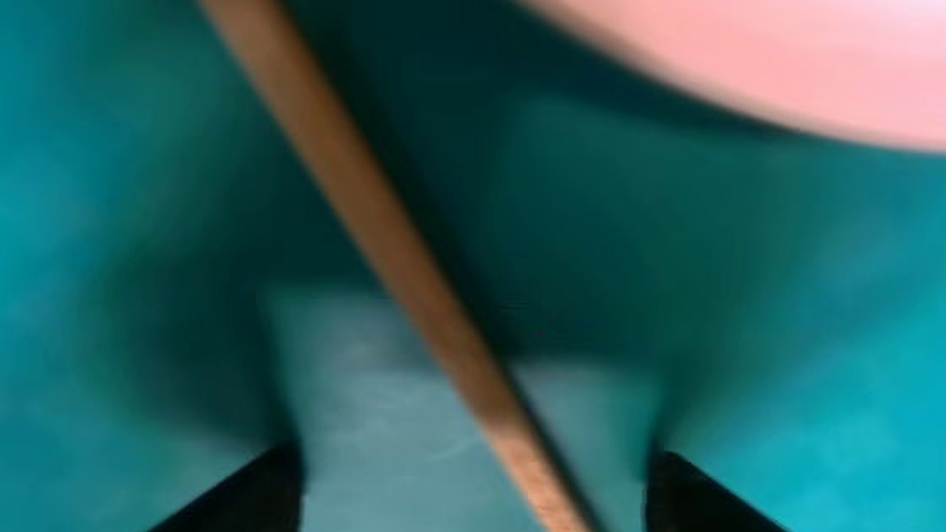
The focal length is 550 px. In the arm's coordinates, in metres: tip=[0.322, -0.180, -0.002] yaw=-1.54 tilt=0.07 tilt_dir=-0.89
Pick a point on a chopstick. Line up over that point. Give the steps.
Chopstick: at (423, 296)
Spot straight below the gripper: (468, 459)
Error right in the image: about -0.007 m
Error up in the image: about 0.033 m
Image right, in the arm's axes = (cos(yaw), sin(yaw)) = (cos(-1.54), sin(-1.54)) = (0.031, -1.000)
Image up, in the arm's axes = (-sin(yaw), cos(yaw)) = (1.000, 0.031)
Move = error right * image right + error up * image up = -0.007 * (0.031, -1.000) + 0.033 * (1.000, 0.031) = (0.033, 0.008) m
New position = tip + move = (0.322, -0.180) + (0.033, 0.008) = (0.355, -0.172) m
Distance to move = sqrt(0.033^2 + 0.008^2) = 0.034 m
Already lined up (within 0.02 m)? 0.034 >= 0.02, so no
